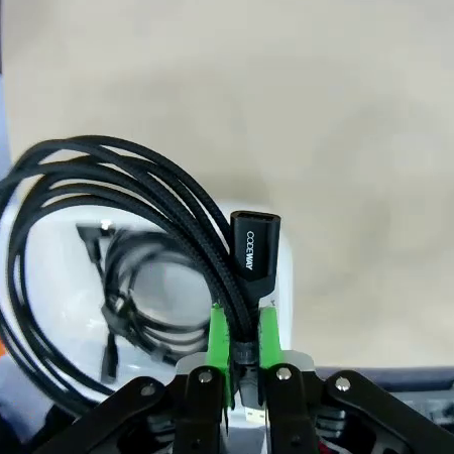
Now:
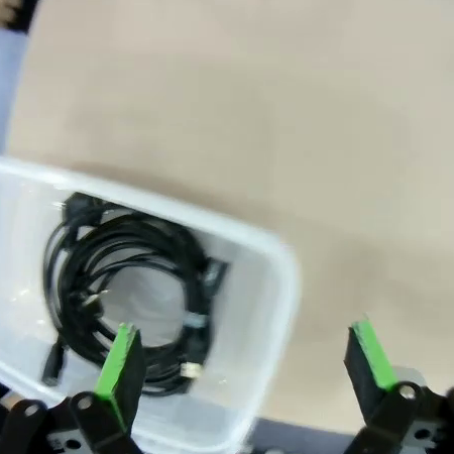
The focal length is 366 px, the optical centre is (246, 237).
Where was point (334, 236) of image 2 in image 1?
[331, 187]
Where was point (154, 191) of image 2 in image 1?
hidden
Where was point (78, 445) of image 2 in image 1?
on the gripper
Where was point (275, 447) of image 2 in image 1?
hidden
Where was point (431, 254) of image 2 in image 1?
[436, 183]
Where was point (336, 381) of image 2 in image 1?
[370, 323]
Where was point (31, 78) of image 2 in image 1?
[16, 118]
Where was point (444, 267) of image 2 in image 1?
[453, 193]
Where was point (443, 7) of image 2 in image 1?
out of view
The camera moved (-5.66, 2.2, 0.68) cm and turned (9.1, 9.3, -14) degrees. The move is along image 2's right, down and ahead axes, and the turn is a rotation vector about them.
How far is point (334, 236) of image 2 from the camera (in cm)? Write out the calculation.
Match in image 1: (331, 187)
Lens distortion: small
Corrected for the turn = (331, 187) rotated by (-9.1, -9.3, 14) degrees = (273, 260)
Parallax in x = 273 − 334 = -61 px
Pixels from centre = 273 − 246 = 27 px
Depth = (focal length × move right − pixels from centre × move ahead) ÷ parallax = (366 × (-5.66) − 27 × 0.68) ÷ (-61) = (-2071.56 − 18.36) ÷ (-61) = -2089.92 ÷ (-61) = 34.3 cm
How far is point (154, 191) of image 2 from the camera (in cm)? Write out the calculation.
Match in image 1: hidden, so can't triangulate
Estimated depth ≈ 35.5 cm
